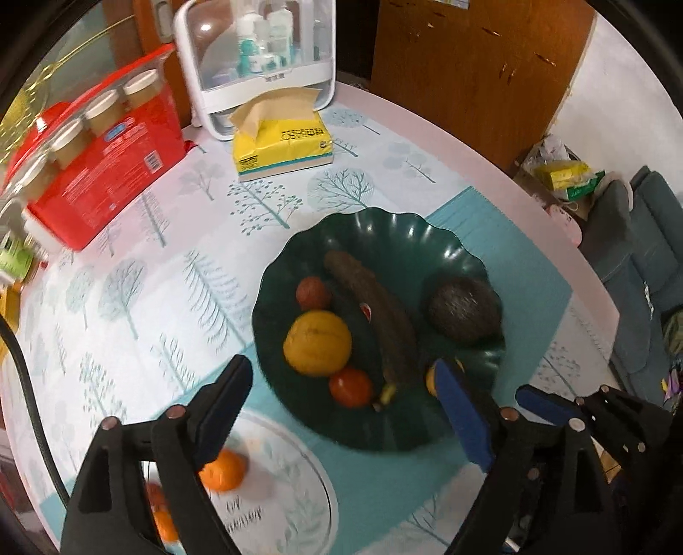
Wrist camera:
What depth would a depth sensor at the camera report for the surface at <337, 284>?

0.257 m from the camera.

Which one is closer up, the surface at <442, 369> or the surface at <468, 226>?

That's the surface at <442, 369>.

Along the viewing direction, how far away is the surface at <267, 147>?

0.291 m or so.

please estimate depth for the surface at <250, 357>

That's 0.230 m.

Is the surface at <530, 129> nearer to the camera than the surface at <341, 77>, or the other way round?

the surface at <530, 129>

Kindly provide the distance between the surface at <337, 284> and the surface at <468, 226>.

Best guess: 0.194 m.

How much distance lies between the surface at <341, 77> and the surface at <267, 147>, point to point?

Close to 2.605 m.

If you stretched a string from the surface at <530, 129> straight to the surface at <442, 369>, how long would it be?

Approximately 1.686 m.

